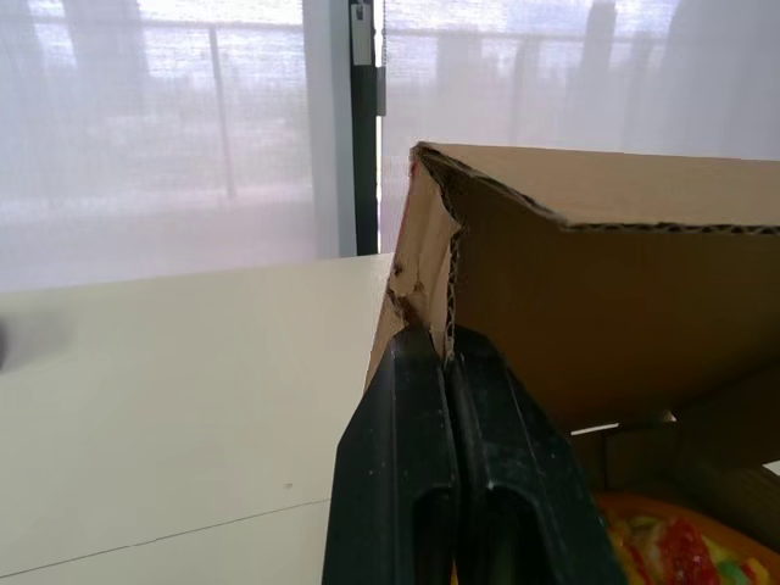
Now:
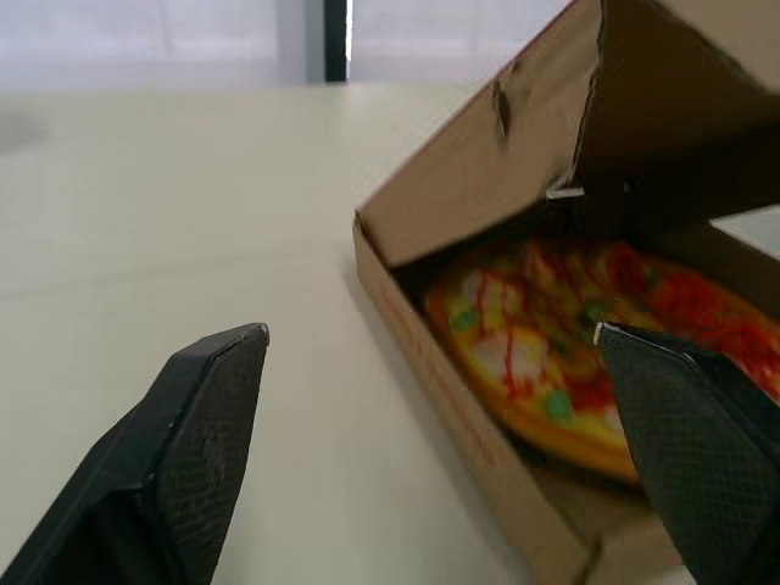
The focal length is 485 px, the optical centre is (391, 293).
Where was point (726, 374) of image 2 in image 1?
on the gripper
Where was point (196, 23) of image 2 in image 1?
[238, 203]
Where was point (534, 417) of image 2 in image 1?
out of view
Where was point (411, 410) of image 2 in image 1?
out of view
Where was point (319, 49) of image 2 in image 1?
[353, 216]
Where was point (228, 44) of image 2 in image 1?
[266, 218]
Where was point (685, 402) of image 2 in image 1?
on the gripper
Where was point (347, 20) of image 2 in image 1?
[380, 189]
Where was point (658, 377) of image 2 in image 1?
on the gripper
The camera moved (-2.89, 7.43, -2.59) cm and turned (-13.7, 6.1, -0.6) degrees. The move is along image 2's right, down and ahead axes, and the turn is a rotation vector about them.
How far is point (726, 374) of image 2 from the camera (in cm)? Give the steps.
Match in image 1: it moves with the camera, so can't triangulate
Depth by eye ~ 7.0 cm
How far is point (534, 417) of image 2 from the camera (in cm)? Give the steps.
Match in image 1: out of view, so can't triangulate
Depth by eye ~ 18.1 cm
